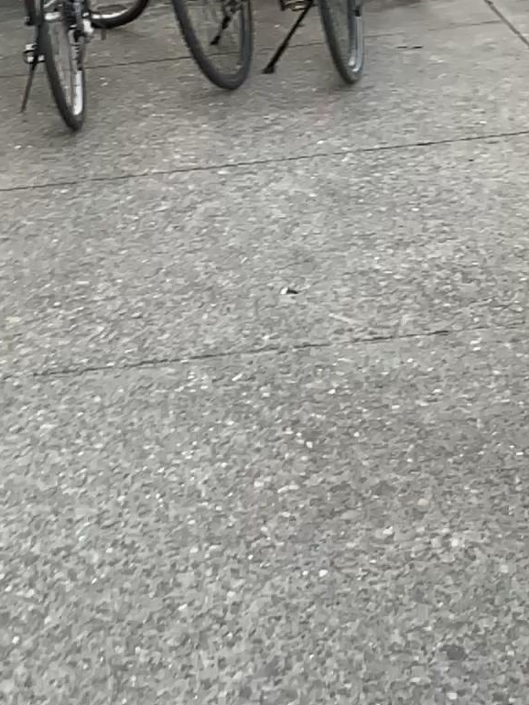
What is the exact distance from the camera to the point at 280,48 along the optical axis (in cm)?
487

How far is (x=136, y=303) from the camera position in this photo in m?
3.31

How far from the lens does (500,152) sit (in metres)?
3.98

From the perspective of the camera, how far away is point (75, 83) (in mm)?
4446

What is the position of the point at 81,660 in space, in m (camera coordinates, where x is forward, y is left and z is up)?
(2.24, 0.28, -0.46)

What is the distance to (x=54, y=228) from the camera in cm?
375

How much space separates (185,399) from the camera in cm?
291

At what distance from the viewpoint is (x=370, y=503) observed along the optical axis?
2.57 meters

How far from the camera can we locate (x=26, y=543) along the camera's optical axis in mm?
2510

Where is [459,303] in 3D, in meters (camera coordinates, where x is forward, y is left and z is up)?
(3.20, -0.42, 0.11)

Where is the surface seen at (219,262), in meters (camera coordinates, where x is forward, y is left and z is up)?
(3.48, 0.11, 0.21)

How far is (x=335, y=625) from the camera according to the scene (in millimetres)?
2284
